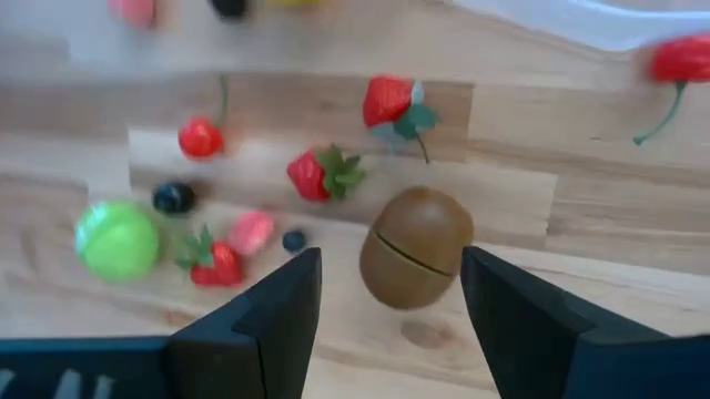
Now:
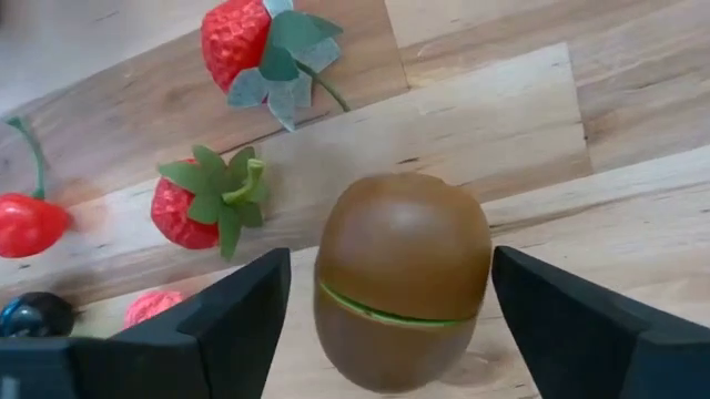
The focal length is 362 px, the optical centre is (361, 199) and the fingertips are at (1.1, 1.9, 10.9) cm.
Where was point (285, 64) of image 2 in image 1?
[409, 130]
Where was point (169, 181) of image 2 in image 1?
[313, 158]
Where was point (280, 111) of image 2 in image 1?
[393, 147]
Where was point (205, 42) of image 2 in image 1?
[370, 96]
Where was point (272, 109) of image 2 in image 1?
[389, 145]
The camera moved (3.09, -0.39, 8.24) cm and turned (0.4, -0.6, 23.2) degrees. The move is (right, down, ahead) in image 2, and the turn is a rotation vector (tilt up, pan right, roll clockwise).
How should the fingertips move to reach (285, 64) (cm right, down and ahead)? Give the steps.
Match in image 1: (409, 130)
Lens distortion: small
Corrected for the turn = (409, 130) rotated by (-0.4, 0.6, -23.2) degrees = (382, 118)
Parallax in x = 382 − 285 = 97 px
Pixels from centre = 382 − 361 = 21 px
Depth = (focal length × move right − pixels from centre × move ahead) / parallax = (362 × 3.09 − 21 × 8.24) / 97 = (1118.58 − 173.04) / 97 = 945.54 / 97 = 9.7 cm
Right of the camera = (x − centre x) × depth / focal length = (285 − 361) × 9.7 / 362 = -2.0 cm
Down from the camera = (y − centre y) × depth / focal length = (64 − 199) × 9.7 / 362 = -3.6 cm
Offset = (right, down, depth) − fingertips = (-2.0, -3.6, 9.7) − (1.1, 1.9, 10.9) = (-3.1, -5.5, -1.2) cm
Between the fingers? no
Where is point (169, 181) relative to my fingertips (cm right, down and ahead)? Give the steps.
Match in image 1: (313, 158)
Lens distortion: small
Corrected for the turn = (313, 158) rotated by (-0.4, 0.6, -23.2) degrees = (305, 182)
Parallax in x = 305 − 169 = 136 px
Pixels from centre = 305 − 361 = -56 px
Depth = (focal length × move right − pixels from centre × move ahead) / parallax = (362 × 3.09 − (-56) × 8.24) / 136 = (1118.58 − (-461.44)) / 136 = 1580.02 / 136 = 11.6 cm
Right of the camera = (x − centre x) × depth / focal length = (169 − 361) × 11.6 / 362 = -6.2 cm
Down from the camera = (y − centre y) × depth / focal length = (181 − 199) × 11.6 / 362 = -0.6 cm
Offset = (right, down, depth) − fingertips = (-6.2, -0.6, 11.6) − (1.1, 1.9, 10.9) = (-7.3, -2.5, 0.7) cm
Between the fingers? no
